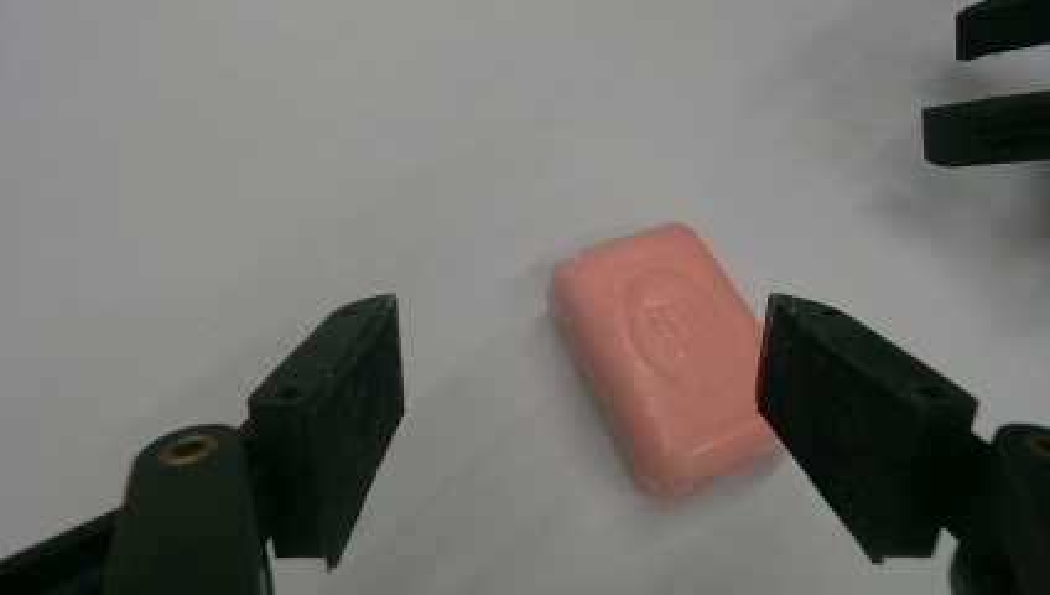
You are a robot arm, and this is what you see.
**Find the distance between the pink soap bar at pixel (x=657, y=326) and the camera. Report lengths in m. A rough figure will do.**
0.16

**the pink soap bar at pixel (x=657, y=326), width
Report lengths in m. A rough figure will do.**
0.05

